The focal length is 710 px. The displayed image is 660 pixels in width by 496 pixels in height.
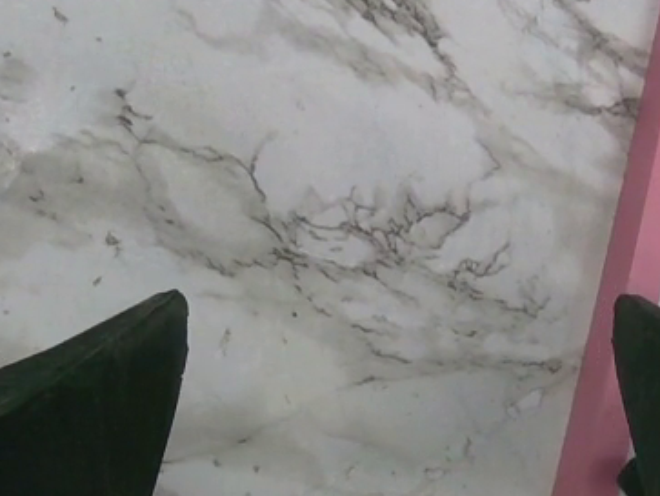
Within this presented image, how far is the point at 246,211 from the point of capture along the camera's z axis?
0.914ft

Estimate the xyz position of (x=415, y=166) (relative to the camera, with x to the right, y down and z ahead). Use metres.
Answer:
(0.037, -0.035, 0.301)

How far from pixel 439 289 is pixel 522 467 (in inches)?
3.48

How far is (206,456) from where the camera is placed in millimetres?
269

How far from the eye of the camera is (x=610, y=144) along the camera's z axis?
13.14 inches

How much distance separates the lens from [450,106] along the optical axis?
30.8cm

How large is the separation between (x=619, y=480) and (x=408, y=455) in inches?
3.70

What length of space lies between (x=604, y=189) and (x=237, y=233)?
0.177m

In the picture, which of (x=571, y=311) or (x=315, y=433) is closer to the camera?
(x=315, y=433)

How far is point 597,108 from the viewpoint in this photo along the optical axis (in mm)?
333

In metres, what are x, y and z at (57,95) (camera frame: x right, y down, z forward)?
(-0.094, -0.053, 0.261)

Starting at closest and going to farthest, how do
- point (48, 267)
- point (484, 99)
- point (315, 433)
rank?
point (48, 267)
point (315, 433)
point (484, 99)

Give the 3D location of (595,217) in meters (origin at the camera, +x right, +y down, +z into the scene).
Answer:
(0.127, -0.015, 0.328)

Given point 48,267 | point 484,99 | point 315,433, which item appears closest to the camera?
point 48,267

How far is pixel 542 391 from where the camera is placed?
0.314m

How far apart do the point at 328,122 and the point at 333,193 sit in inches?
1.14

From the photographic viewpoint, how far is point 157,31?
27.2 centimetres

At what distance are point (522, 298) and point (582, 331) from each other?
0.037 m

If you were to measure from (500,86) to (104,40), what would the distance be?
0.544 ft

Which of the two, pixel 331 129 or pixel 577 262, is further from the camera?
pixel 577 262

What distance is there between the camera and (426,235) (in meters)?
0.301

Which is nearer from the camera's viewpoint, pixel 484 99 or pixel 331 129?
pixel 331 129

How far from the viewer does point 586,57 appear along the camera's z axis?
0.332m
